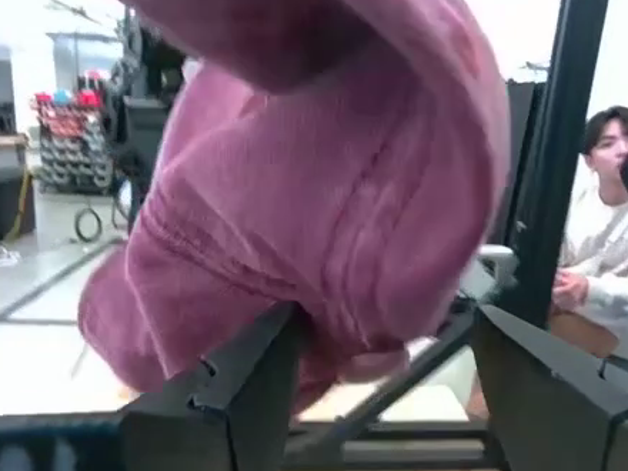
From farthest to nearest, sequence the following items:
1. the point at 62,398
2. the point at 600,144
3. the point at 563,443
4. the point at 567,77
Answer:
1. the point at 600,144
2. the point at 62,398
3. the point at 567,77
4. the point at 563,443

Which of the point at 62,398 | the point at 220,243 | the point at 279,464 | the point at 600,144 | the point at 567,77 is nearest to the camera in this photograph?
the point at 279,464

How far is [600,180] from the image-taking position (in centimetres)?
139.6

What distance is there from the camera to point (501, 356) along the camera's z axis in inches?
3.40

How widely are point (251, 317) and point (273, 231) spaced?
22 millimetres

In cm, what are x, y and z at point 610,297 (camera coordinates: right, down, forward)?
(86.7, 18.1, 127.9)

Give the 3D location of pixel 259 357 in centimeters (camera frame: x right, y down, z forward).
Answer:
(-0.9, 2.0, 7.5)

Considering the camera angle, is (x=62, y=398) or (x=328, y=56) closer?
(x=328, y=56)

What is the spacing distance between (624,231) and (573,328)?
34.1cm

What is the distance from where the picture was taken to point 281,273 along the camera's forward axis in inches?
4.00

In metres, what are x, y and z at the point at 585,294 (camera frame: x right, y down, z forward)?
(0.829, 0.180, 1.340)

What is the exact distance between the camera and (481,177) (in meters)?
0.083

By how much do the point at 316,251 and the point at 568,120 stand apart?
415mm

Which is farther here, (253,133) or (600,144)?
(600,144)

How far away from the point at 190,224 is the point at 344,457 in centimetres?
47.4

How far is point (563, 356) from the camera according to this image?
0.074m

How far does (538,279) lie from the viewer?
1.519ft

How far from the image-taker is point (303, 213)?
100 mm

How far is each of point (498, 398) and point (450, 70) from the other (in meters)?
0.063

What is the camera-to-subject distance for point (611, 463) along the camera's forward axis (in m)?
0.056

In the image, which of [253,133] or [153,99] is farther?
[153,99]

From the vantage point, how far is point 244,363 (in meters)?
0.074

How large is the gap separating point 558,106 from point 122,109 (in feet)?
1.381
